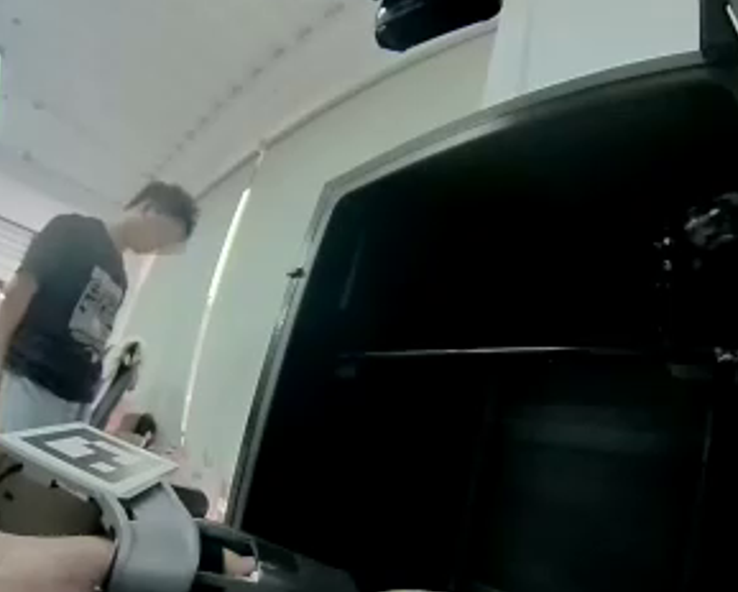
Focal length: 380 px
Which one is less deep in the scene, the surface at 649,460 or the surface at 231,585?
The surface at 231,585
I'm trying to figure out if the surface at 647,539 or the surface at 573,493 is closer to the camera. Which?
The surface at 647,539
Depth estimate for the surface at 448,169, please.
0.334m
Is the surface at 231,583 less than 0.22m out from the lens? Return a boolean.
True
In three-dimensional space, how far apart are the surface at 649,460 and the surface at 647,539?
0.097m
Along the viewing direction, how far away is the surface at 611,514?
0.361m
